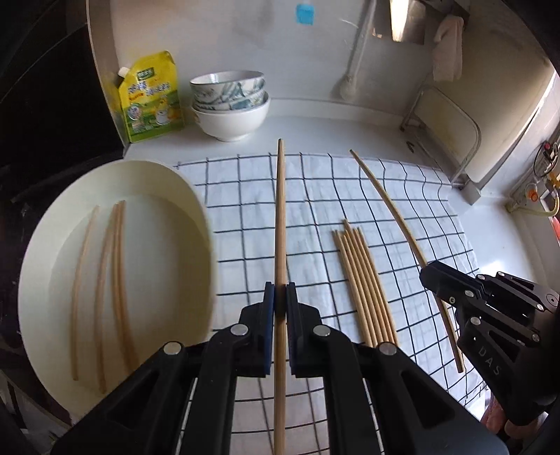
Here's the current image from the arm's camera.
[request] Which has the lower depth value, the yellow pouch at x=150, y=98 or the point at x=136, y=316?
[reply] The point at x=136, y=316
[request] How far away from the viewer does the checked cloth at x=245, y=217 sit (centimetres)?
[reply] 26.7 cm
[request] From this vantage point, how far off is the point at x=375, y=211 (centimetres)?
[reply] 29.7 cm
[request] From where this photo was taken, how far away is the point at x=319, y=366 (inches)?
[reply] 2.5 in
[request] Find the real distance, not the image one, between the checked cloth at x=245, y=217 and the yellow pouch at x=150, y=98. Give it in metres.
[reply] 0.316 m
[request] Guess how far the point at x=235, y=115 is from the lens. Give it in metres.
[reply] 0.274 m
